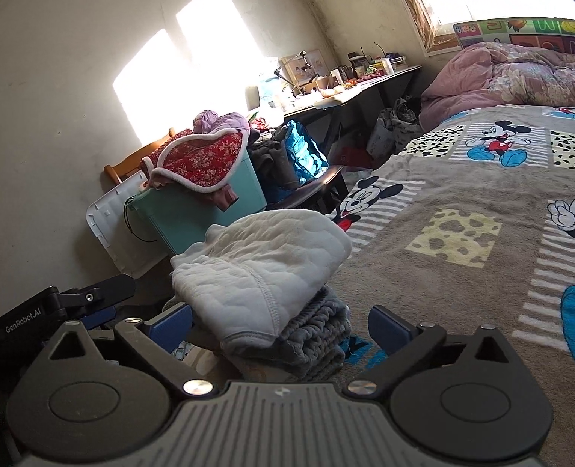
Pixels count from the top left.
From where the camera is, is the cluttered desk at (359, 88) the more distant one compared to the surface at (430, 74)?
No.

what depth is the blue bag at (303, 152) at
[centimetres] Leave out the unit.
116.5

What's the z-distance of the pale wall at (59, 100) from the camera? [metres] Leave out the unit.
0.881

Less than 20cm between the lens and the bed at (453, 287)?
No.

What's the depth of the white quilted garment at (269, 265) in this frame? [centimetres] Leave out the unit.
25.1

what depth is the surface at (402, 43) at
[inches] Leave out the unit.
55.6

